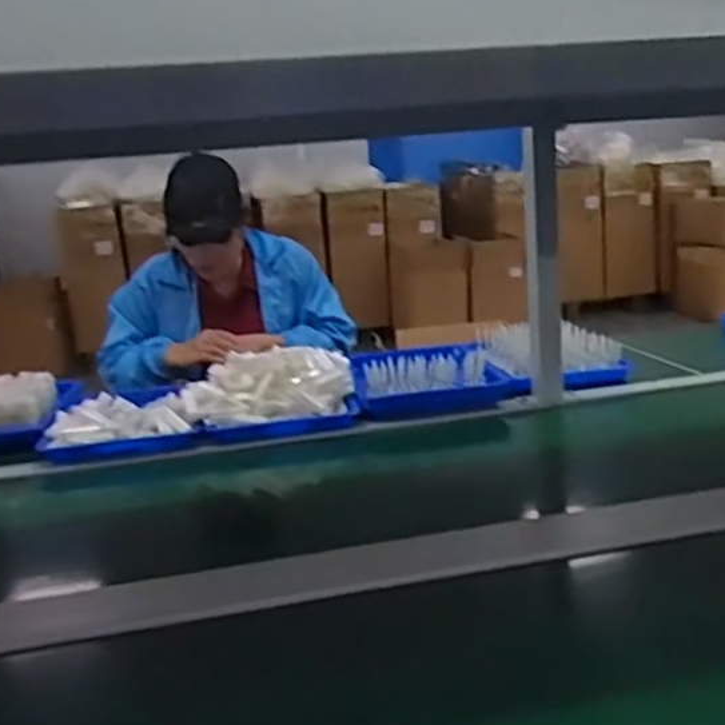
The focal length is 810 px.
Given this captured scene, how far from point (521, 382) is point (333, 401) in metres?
0.312

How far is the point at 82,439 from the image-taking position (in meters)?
1.232

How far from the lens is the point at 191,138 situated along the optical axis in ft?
4.581

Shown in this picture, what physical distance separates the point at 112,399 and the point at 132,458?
5.93 inches

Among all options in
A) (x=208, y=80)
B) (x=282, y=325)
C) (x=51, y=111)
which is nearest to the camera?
(x=51, y=111)

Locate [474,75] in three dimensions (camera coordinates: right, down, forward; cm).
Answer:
(17.6, -45.1, 125.7)

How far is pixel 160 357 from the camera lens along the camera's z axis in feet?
5.325

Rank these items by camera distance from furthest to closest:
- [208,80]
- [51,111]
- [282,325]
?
1. [282,325]
2. [208,80]
3. [51,111]

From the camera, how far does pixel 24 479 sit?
1.211 meters

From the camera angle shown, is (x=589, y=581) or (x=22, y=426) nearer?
(x=22, y=426)

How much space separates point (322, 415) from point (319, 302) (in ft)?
1.794

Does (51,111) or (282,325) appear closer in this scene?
(51,111)

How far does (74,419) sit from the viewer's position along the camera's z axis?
4.258 feet

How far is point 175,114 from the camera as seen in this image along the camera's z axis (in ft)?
4.360

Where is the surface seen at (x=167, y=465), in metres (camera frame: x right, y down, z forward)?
(-0.298, 0.157, 1.251)

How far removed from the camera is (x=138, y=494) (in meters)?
1.329

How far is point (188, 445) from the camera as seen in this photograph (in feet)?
3.990

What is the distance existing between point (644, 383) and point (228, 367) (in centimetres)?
72.8

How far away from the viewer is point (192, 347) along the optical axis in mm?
1613

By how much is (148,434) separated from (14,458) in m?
0.212

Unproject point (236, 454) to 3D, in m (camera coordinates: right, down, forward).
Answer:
(-0.193, 0.141, 1.258)

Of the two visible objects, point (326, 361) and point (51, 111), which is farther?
point (326, 361)

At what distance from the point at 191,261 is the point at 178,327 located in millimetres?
148
